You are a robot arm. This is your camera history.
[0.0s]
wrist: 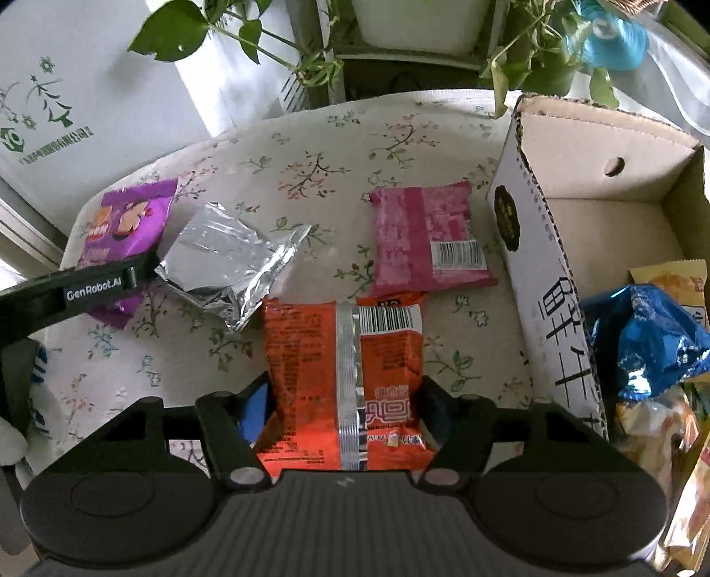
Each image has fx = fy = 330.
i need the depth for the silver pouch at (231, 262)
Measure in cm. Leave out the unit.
17.3

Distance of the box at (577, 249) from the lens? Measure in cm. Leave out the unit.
17.3

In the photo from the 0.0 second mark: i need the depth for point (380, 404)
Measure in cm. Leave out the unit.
12.5

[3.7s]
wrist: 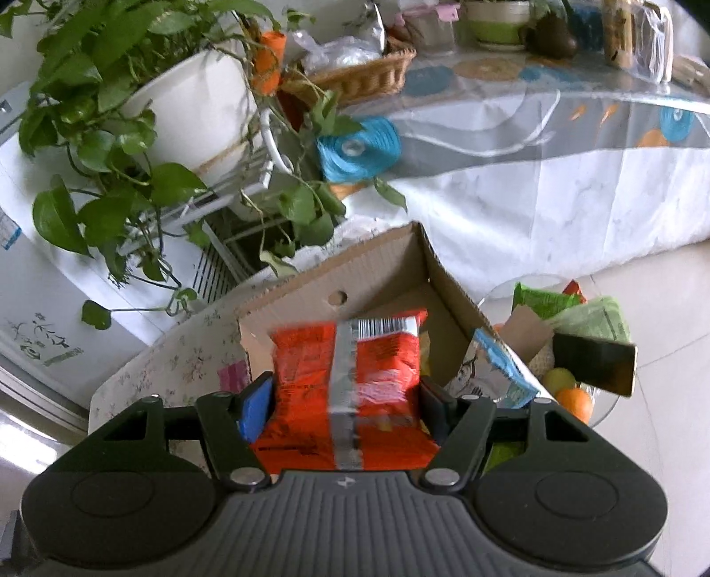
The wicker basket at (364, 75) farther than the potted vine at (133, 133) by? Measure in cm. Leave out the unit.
13.4

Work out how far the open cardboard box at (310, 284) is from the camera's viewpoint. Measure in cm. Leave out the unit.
29.8

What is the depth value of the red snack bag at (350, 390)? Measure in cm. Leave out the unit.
11.5

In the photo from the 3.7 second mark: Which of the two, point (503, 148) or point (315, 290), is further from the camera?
point (503, 148)

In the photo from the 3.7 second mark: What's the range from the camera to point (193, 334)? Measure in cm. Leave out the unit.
44.7

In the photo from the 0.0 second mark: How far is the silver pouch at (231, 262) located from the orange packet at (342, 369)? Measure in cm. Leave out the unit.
9.0

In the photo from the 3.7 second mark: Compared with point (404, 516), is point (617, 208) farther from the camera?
Yep

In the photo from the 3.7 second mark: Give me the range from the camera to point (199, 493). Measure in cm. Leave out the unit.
4.8

